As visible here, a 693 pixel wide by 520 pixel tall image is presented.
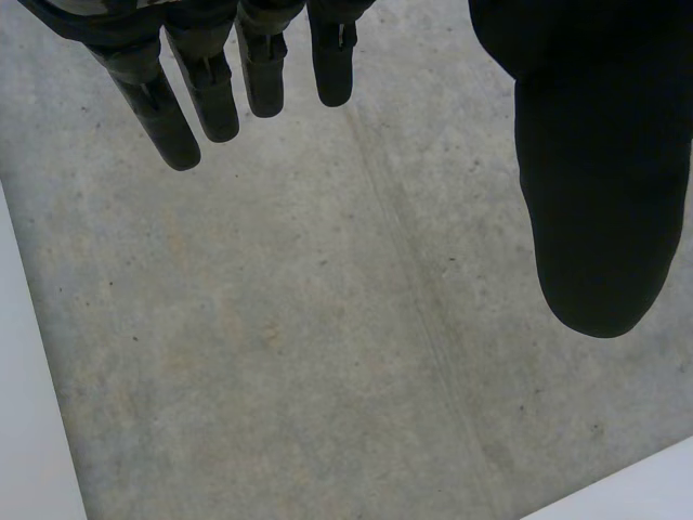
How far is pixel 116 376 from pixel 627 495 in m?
0.79

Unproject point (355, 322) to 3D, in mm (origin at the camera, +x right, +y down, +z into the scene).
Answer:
(13, 95, 690)

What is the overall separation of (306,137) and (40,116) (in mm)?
427

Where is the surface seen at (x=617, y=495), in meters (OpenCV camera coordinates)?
(0.414, 0.355, 0.645)

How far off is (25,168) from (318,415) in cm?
60.0

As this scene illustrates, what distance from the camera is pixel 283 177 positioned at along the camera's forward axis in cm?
71.2

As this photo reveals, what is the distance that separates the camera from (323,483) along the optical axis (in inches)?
25.33

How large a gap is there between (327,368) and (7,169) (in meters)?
0.59

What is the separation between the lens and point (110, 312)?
0.64 metres

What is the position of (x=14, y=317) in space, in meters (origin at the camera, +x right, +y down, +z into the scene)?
(-0.456, 0.075, 0.577)

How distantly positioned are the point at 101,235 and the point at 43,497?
1.180ft

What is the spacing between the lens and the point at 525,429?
2.289 ft

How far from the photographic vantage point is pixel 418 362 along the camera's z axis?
692 millimetres

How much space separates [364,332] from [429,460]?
227mm

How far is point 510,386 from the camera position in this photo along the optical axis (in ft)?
2.32

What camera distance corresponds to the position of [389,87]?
76.5 centimetres

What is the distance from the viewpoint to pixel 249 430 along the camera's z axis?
2.106ft

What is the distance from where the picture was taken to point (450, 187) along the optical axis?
0.75 m
